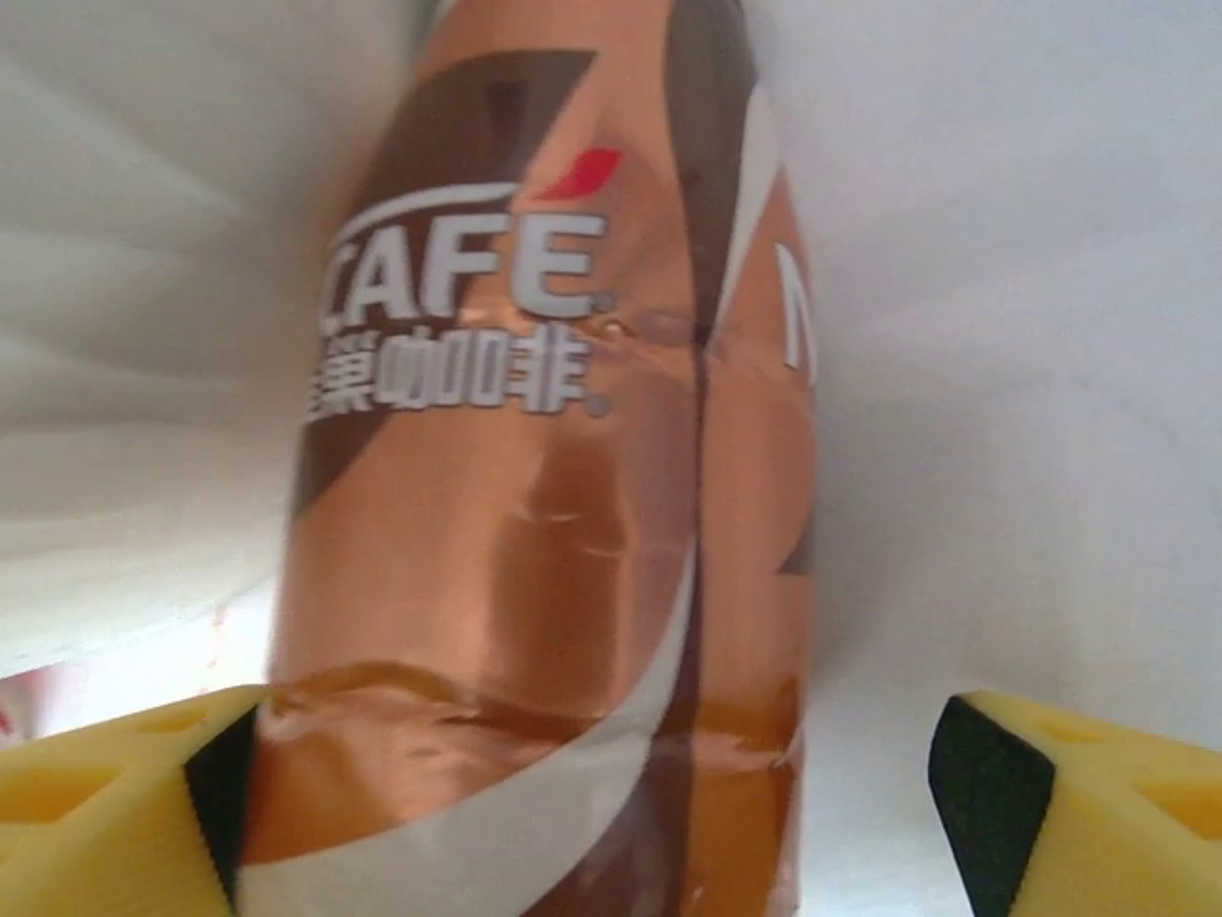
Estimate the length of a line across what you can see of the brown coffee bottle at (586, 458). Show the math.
Physical size ≈ 5.1 cm
Edges: (300, 456), (811, 461)
Size in the image = √((811 - 300)² + (461 - 456)²) = 511 px
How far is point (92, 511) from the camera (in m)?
0.083
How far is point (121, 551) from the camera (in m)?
0.093
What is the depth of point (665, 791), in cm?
6.1
